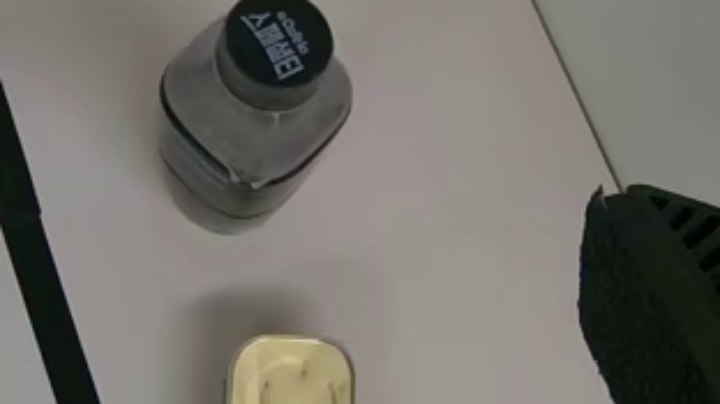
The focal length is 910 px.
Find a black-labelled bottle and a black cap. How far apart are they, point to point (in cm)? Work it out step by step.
Black-labelled bottle: at (257, 93), depth ≈ 31.3 cm
Black cap: at (278, 35), depth ≈ 31.5 cm
Offset in the image plane ≈ 2.1 cm
Depth offset = 31.5 − 31.3 = 0.2 cm
Straight-line distance = √(offset in the image plane² + depth offset²) = √(2.1² + 0.2²) = 2.1 cm
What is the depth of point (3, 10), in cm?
46.7
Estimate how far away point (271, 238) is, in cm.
46.2
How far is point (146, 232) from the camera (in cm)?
44.9
